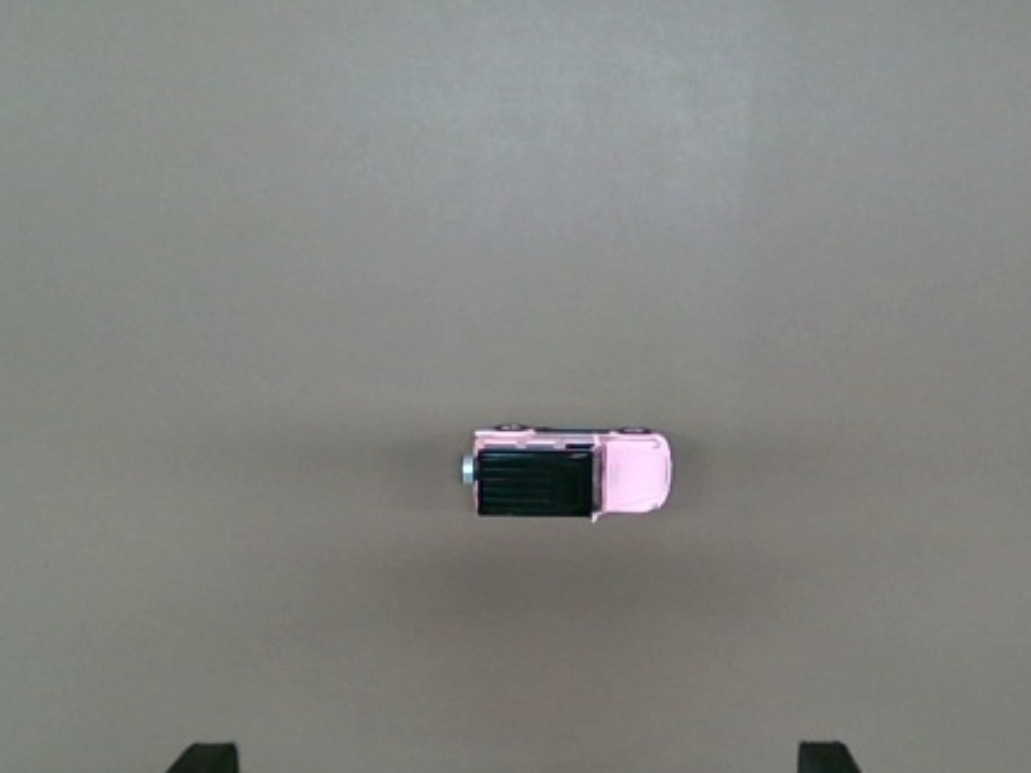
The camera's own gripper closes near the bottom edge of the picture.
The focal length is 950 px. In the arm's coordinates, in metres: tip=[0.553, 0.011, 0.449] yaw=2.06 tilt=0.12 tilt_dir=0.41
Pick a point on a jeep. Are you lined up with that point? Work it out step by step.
Jeep: at (569, 479)
Spot straight below the gripper: (570, 357)
Error right in the picture ≈ -0.002 m
Error up in the picture ≈ -0.067 m
Picture right, in the arm's axes = (cos(yaw), sin(yaw)) = (cos(2.06), sin(2.06)) = (-0.470, 0.883)
Picture up, in the arm's axes = (-sin(yaw), cos(yaw)) = (-0.883, -0.470)
Move = error right × picture right + error up × picture up = -0.002 × (-0.470, 0.883) + (-0.067) × (-0.883, -0.470) = (0.060, 0.030) m
Target = tip + move = (0.553, 0.011) + (0.060, 0.030) = (0.613, 0.041) m
Distance to move = √(0.060² + 0.030²) = 0.067 m
Lined up (within 0.02 m)? 0.067 ≥ 0.02, so no
